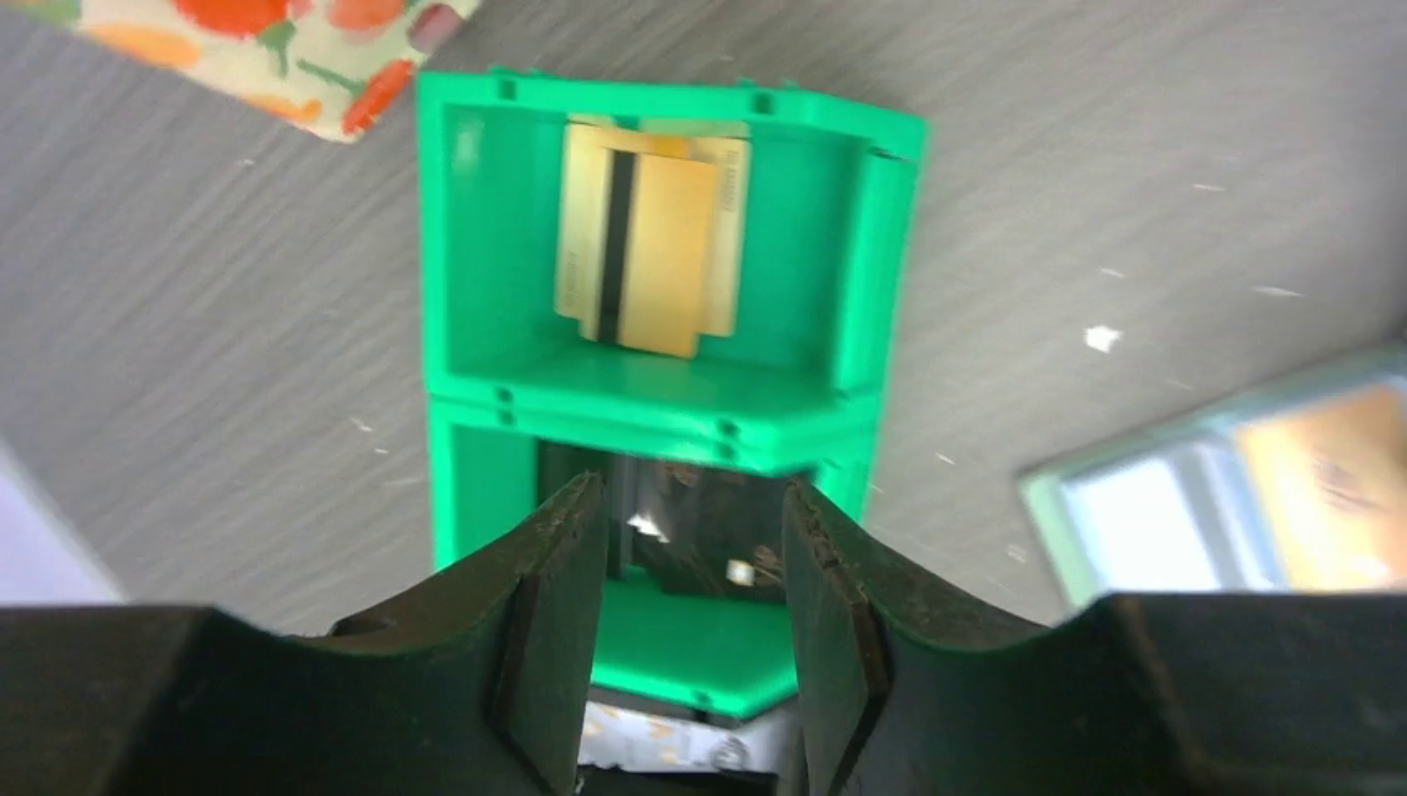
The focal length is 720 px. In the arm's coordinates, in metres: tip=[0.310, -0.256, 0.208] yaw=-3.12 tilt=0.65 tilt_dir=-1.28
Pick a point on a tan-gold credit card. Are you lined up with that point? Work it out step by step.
Tan-gold credit card: at (1326, 451)
Going straight down, the gripper lands at: (779, 344)
Offset right in the picture ≈ 0.219 m
Offset up in the picture ≈ -0.034 m
Picture right, in the arm's axes = (cos(yaw), sin(yaw)) = (cos(-3.12), sin(-3.12)) = (-1.000, -0.022)
Picture up, in the arm's axes = (-sin(yaw), cos(yaw)) = (0.022, -1.000)
Move = offset right × picture right + offset up × picture up = 0.219 × (-1.000, -0.022) + (-0.034) × (0.022, -1.000) = (-0.220, 0.029) m
Target = tip + move = (0.310, -0.256) + (-0.220, 0.029) = (0.090, -0.227) m
Distance to move = √((-0.220)² + 0.029²) = 0.222 m
Lined up (within 0.02 m)? 0.222 ≥ 0.02, so no
